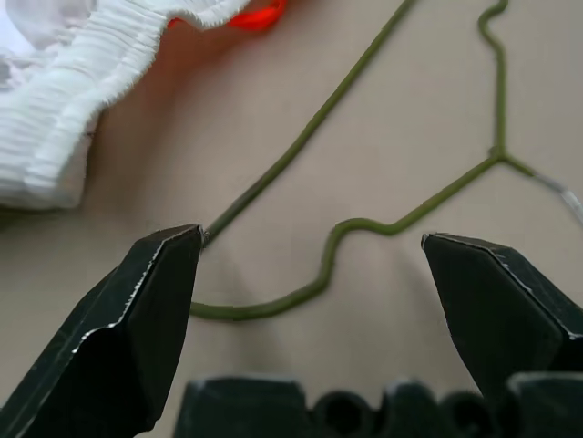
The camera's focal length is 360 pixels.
pixel x=260, y=134 camera range - 165 millimeters.
pixel x=55, y=350 z distance from camera - 54 millimeters.
farther from viewpoint pixel x=168, y=268 vs pixel x=232, y=237 - Pixel x=232, y=237.
distance between pixel x=260, y=134 and pixel x=353, y=119 - 51 millimeters.
pixel x=353, y=119 distance from lens - 182 millimeters.
